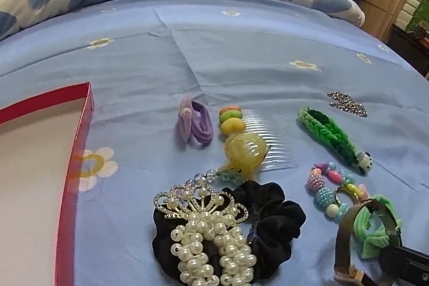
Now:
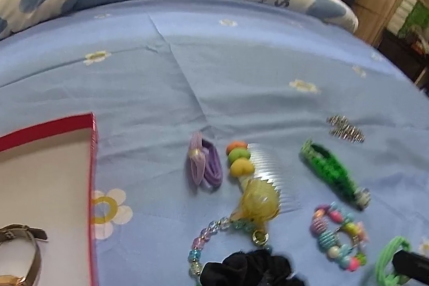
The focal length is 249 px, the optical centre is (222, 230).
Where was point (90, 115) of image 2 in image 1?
[85, 85]
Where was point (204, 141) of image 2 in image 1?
[194, 102]
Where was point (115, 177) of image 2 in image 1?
[105, 138]
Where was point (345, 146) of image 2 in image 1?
[346, 117]
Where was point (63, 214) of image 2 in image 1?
[52, 170]
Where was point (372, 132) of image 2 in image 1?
[376, 109]
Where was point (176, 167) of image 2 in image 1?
[166, 128]
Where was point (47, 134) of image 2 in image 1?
[46, 105]
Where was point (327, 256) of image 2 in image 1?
[325, 215]
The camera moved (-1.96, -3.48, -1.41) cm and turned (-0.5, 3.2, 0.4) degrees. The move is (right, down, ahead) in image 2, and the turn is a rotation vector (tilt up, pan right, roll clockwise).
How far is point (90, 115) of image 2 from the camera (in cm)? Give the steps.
Same point in image 1: (85, 85)
Lens distortion: too large to triangulate
Depth by eye ≈ 19.0 cm
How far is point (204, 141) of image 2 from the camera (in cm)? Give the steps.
Same point in image 1: (194, 102)
Lens distortion: too large to triangulate
Depth by eye ≈ 21.0 cm
